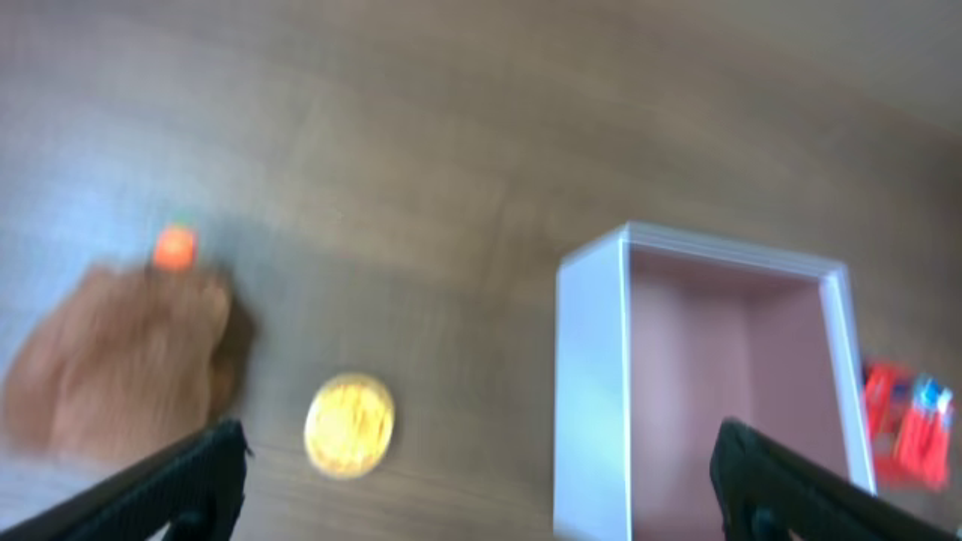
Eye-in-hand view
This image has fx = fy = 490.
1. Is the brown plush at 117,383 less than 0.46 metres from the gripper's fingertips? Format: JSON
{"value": true}
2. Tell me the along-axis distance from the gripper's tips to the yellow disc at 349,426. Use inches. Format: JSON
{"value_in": 5.9}
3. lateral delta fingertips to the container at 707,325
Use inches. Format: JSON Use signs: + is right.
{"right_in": 7.8}
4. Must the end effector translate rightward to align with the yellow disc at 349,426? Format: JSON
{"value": false}
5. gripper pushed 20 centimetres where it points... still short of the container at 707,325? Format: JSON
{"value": true}
